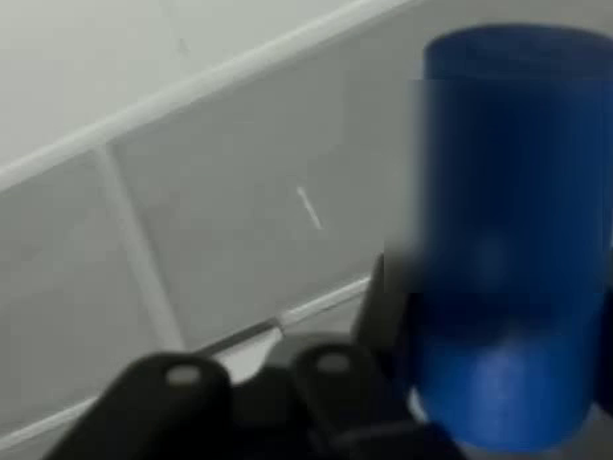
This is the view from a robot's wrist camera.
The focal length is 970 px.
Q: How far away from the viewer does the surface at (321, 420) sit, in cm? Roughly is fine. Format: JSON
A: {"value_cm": 11}
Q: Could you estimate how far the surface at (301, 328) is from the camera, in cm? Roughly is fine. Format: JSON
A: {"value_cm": 40}
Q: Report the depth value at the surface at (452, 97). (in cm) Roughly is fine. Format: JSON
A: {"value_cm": 14}
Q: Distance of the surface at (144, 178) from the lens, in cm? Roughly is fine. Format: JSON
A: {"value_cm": 41}
